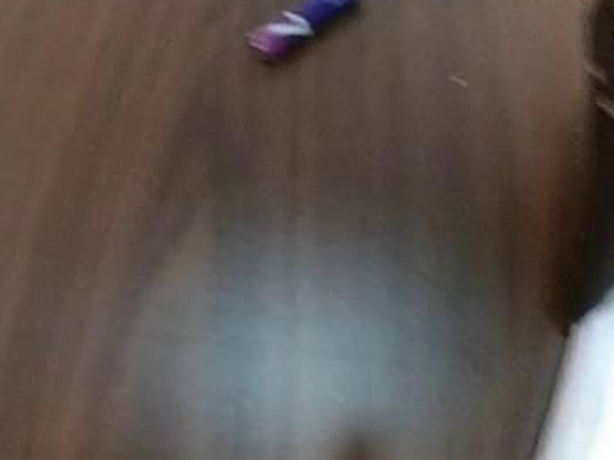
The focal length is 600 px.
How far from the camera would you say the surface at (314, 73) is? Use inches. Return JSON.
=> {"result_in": 7.5}
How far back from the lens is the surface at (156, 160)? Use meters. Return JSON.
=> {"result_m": 0.181}
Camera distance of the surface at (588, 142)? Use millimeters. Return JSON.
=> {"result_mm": 175}
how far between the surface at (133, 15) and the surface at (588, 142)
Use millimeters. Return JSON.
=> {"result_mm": 165}
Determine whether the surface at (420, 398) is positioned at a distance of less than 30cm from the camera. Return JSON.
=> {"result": true}
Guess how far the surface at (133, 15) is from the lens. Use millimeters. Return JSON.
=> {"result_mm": 206}
